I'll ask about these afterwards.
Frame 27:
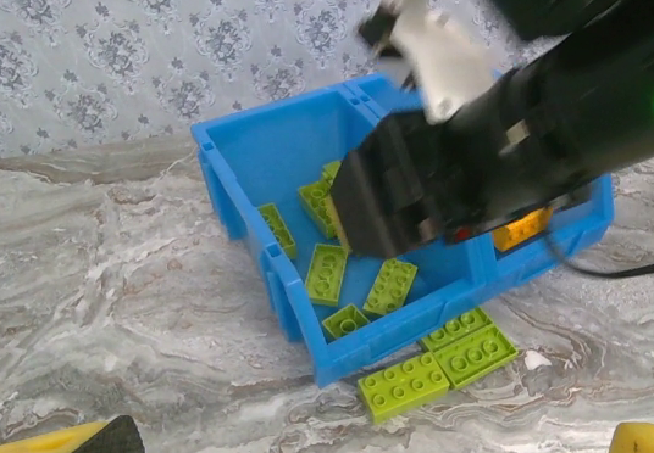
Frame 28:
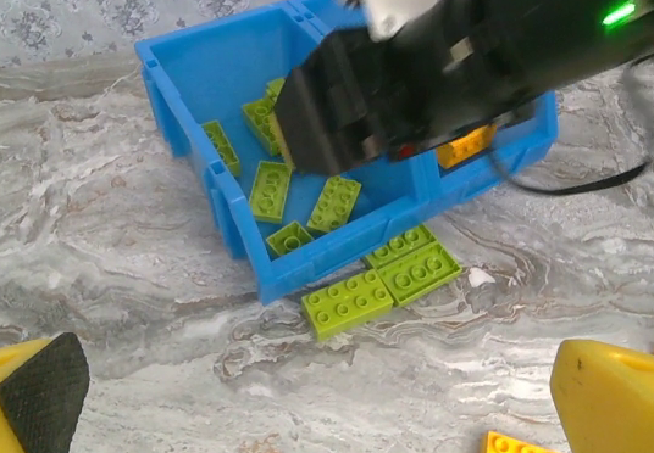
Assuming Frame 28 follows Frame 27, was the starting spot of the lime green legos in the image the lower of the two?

yes

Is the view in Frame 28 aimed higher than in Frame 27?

no

